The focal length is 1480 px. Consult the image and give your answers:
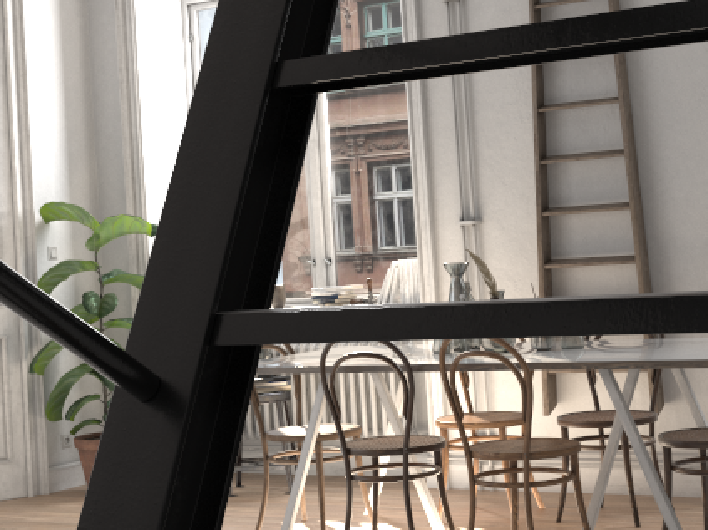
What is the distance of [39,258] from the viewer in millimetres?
8427

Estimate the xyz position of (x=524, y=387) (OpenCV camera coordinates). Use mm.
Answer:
(629, 449, 5564)

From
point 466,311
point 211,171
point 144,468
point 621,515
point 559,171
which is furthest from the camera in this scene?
point 559,171

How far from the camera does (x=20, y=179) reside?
27.3 ft

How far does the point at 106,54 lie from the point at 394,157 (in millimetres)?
1879

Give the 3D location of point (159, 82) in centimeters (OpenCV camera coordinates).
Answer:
(-117, -110, 887)

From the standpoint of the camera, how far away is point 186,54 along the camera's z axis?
9083mm

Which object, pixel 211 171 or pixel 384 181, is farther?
pixel 384 181

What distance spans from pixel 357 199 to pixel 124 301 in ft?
5.00

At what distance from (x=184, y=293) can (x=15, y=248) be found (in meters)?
7.27

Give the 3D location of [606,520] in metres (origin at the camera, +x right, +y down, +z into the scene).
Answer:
(1.10, 1.11, 6.62)

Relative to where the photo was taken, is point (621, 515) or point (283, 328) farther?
point (621, 515)

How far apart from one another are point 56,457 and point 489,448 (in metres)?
3.50

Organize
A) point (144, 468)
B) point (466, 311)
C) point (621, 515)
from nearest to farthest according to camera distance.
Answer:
point (466, 311)
point (144, 468)
point (621, 515)

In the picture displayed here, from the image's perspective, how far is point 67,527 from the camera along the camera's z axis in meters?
7.22

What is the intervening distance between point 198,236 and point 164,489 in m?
0.22

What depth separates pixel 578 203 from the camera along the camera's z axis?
289 inches

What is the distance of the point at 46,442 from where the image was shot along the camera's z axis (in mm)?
8335

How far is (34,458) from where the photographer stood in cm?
832

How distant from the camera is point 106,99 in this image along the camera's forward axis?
8828mm

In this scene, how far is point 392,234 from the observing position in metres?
8.45

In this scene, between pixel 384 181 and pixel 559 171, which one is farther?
pixel 384 181

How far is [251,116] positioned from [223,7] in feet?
0.46
